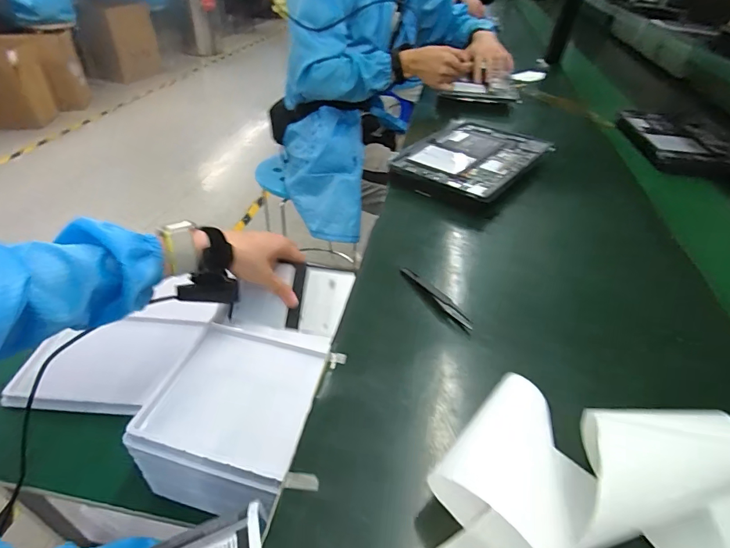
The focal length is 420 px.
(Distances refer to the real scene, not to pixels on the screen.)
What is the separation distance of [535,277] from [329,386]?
10.64 inches

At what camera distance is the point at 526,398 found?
27.8 centimetres

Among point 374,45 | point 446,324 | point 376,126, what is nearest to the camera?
point 446,324

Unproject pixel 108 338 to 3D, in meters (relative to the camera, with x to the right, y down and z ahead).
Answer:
(-0.409, 0.103, 0.665)

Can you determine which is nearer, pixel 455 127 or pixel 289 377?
pixel 289 377

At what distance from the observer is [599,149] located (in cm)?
77.0

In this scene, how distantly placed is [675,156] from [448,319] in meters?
0.615

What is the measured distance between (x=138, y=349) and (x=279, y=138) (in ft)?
2.346

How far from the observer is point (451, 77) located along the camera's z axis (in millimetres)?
924

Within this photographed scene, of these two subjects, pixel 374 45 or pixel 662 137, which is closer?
pixel 662 137

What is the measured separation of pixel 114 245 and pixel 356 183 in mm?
710

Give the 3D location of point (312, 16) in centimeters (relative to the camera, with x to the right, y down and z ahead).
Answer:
(-11.2, -55.5, 89.8)

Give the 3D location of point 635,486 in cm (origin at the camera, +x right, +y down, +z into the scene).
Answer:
(15.7, 12.3, 24.1)

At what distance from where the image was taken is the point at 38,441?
0.548 metres

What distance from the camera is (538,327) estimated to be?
0.414 m

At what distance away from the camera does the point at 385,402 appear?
34.2cm

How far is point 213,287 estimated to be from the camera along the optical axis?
488 mm

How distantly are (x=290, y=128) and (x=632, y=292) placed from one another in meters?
0.901

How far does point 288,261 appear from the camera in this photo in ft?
1.825

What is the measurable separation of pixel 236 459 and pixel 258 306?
20.6cm

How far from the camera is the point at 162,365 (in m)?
0.654

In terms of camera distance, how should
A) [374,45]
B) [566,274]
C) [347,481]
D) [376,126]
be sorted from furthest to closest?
[376,126] → [374,45] → [566,274] → [347,481]
